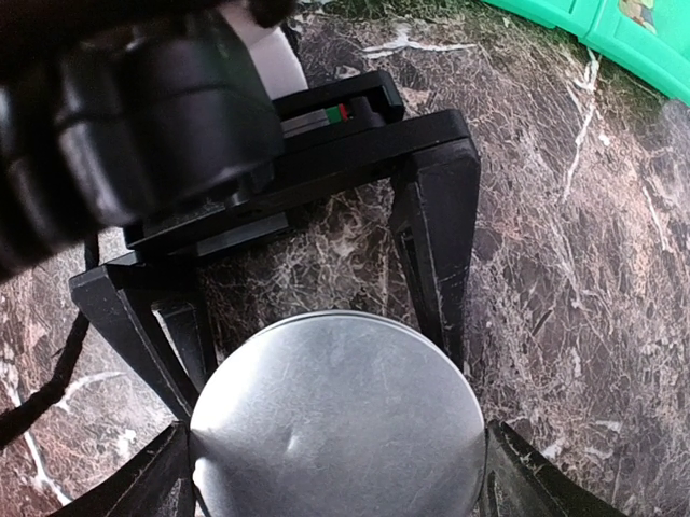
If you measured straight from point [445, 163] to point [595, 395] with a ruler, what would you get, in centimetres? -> 16.3
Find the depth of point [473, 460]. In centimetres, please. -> 8.3
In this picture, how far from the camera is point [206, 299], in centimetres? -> 15.9
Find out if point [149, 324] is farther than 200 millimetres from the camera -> No.
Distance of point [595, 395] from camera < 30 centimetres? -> Yes.
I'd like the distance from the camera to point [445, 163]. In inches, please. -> 3.5
